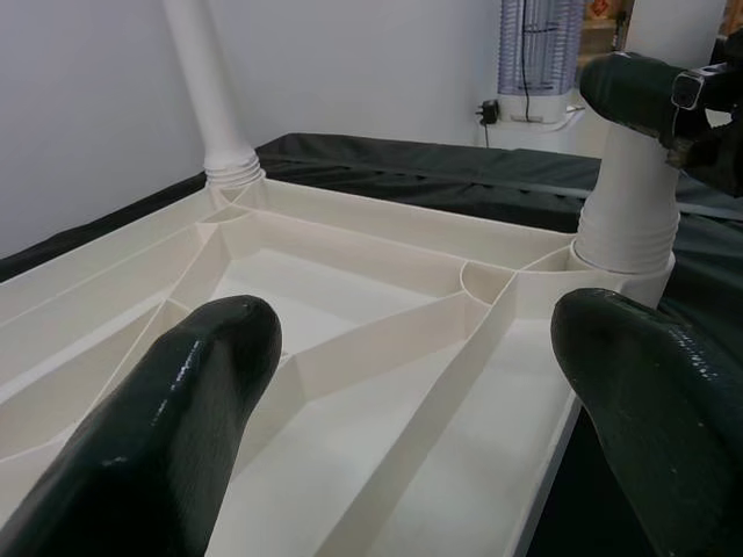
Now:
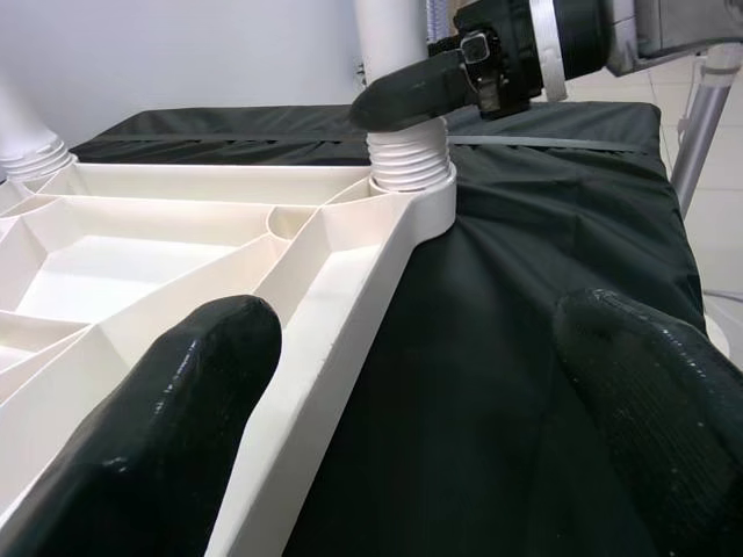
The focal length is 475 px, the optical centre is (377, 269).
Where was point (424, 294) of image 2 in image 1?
hidden
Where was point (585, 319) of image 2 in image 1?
on the gripper
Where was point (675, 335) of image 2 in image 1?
on the gripper
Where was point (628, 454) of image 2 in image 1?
on the gripper
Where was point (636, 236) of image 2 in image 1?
out of view
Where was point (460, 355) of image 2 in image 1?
hidden
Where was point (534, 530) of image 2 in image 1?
out of view
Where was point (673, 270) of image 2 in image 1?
out of view
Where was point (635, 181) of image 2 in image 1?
out of view
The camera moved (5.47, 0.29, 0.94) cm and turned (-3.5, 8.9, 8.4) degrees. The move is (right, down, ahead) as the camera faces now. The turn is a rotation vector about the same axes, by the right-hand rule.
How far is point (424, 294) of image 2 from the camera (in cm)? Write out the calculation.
Same point in image 1: hidden, so can't triangulate
Estimated depth: about 24.4 cm
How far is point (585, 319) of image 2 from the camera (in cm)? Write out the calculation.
Same point in image 1: it moves with the camera, so can't triangulate
Estimated depth: about 8.4 cm
